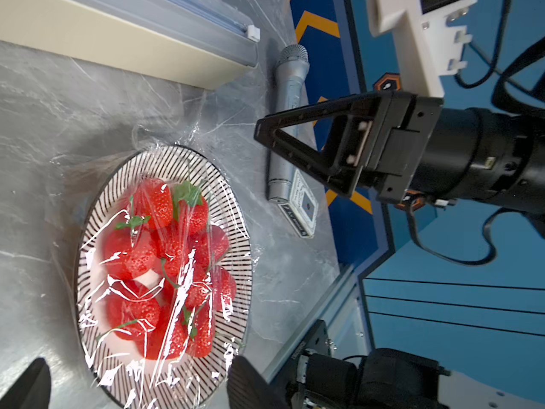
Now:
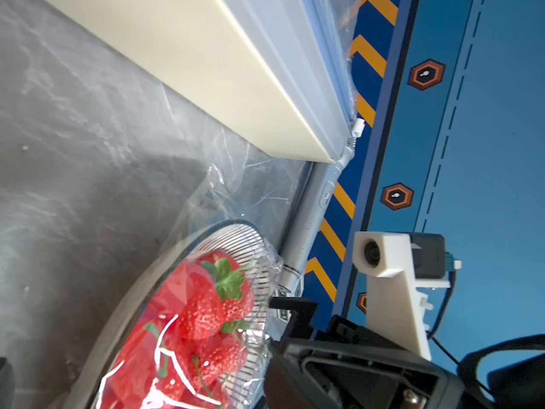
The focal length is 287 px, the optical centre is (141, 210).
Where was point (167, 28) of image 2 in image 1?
[34, 17]
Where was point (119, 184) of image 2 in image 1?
[61, 126]
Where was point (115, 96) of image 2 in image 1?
[38, 73]
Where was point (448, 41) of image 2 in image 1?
out of view
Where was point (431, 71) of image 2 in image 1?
out of view
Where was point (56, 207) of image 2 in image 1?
[19, 142]
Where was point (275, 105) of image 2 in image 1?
[142, 37]
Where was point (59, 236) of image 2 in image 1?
[27, 160]
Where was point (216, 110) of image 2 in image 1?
[122, 63]
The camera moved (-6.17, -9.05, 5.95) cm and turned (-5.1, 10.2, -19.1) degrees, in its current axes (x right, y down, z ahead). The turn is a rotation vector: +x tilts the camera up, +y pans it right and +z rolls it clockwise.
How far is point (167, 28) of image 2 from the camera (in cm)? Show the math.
In image 1: (34, 17)
Lens distortion: small, but non-square pixels can throw off triangulation
Depth by eye ≈ 9.7 cm
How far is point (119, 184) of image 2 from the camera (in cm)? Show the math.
In image 1: (61, 126)
Lens distortion: small
With the camera's turn undone = (61, 126) rotated by (5.1, -10.2, 19.1) degrees = (40, 59)
Shift in y = 59 - 184 = -125 px
Pixels from centre = 59 - 210 = -151 px
Depth = (focal length · move down - pixels from centre · move ahead) / shift = (287 · (-9.05) - (-151) · 5.95) / (-125) = (-2597.35 - (-898.45)) / (-125) = -1698.9 / (-125) = 13.6 cm
